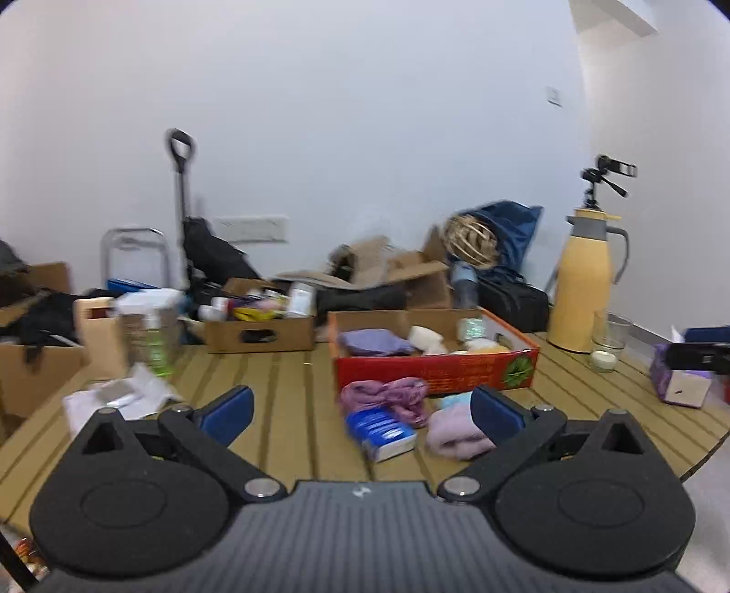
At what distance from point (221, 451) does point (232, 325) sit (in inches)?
22.64

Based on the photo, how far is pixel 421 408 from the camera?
0.432m

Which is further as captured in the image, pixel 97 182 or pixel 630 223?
pixel 630 223

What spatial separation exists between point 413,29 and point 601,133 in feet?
3.546

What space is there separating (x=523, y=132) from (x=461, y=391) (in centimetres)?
123.1

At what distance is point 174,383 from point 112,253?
919mm

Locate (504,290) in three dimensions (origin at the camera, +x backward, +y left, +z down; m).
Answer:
(-0.805, -0.353, -0.037)

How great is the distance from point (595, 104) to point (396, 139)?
116.7 centimetres

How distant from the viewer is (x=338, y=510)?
5.3 cm

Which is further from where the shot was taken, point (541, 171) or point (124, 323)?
point (541, 171)

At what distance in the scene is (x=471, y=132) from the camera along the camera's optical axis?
116.5cm

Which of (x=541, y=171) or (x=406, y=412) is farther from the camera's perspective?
(x=541, y=171)

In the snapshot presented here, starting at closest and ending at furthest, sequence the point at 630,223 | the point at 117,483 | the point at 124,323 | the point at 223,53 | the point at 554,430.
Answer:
the point at 117,483 → the point at 554,430 → the point at 124,323 → the point at 223,53 → the point at 630,223

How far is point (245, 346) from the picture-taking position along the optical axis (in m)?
0.622

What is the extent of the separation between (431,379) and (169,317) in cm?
46.3

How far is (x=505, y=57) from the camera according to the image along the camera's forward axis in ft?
3.567

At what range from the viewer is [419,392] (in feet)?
1.426

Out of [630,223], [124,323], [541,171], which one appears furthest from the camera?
[630,223]

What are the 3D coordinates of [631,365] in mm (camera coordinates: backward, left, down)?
(-556, -571, 127)

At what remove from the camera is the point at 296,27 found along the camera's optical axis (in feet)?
3.093

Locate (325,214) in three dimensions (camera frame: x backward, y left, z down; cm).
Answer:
(-116.7, 13.3, -32.1)

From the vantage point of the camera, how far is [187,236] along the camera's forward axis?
0.890 meters

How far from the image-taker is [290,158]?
109.4cm
